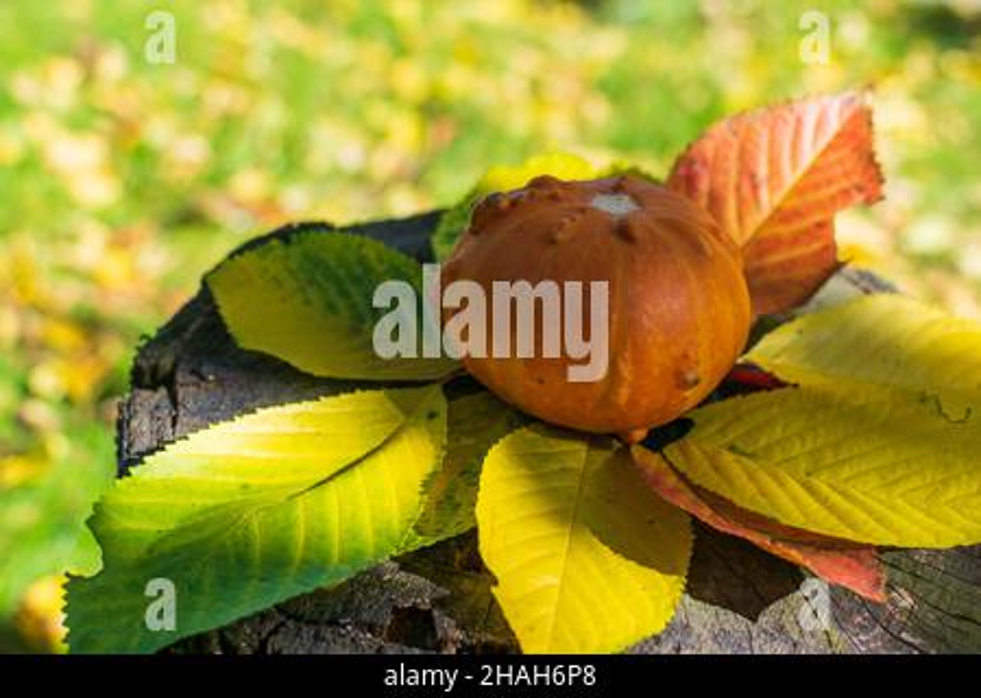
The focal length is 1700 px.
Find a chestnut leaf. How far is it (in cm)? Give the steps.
Position in the image: (256, 513)
Edge pixels: (68, 609), (443, 422)
Size in pixels = √((443 - 68)² + (609 - 422)²) = 419 px
Physical size ≈ 11.7 cm
Depth = focal length × physical size / size in pixels = 1700 × 11.7 / 419 = 47.5 cm
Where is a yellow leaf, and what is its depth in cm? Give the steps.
Position in the image: (323, 306)
Edge pixels: (210, 273), (454, 363)
Size in pixels = √((454 - 210)² + (363 - 273)²) = 260 px
Physical size ≈ 8.7 cm
Depth = focal length × physical size / size in pixels = 1700 × 8.7 / 260 = 56.9 cm
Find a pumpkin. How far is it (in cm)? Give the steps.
Position in the image: (639, 315)
Edge pixels: (469, 225), (733, 363)
Size in pixels = √((733 - 469)² + (363 - 225)²) = 298 px
Physical size ≈ 8.7 cm
Depth = focal length × physical size / size in pixels = 1700 × 8.7 / 298 = 49.6 cm
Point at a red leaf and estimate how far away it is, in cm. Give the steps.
Position in the image: (768, 531)
Edge pixels: (633, 459), (883, 585)
Size in pixels = √((883 - 633)² + (585 - 459)²) = 280 px
Physical size ≈ 7.8 cm
Depth = focal length × physical size / size in pixels = 1700 × 7.8 / 280 = 47.4 cm
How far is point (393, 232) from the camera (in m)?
0.679
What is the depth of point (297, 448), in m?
0.497
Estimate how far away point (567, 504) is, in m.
0.480
